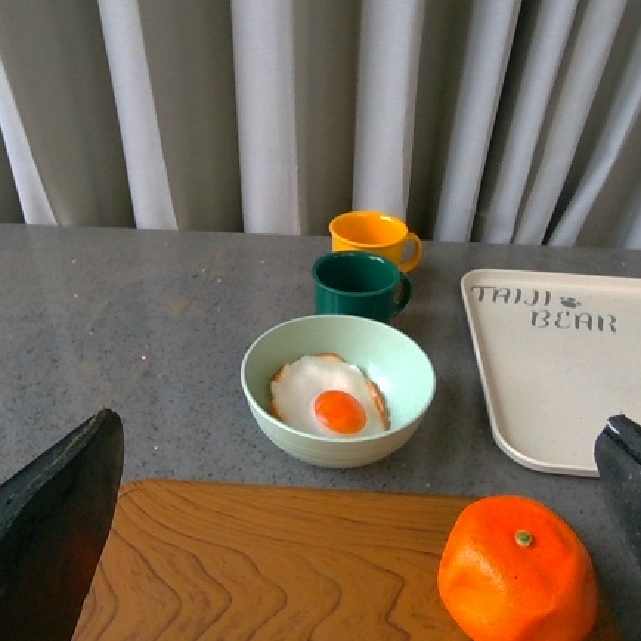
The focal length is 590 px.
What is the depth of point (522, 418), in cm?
43.2
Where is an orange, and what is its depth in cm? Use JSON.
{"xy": [517, 585], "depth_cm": 25.5}
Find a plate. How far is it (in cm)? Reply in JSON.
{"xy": [576, 350], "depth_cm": 50.3}
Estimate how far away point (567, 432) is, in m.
0.421
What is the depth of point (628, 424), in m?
0.095
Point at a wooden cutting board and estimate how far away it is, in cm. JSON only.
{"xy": [208, 564], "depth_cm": 31.5}
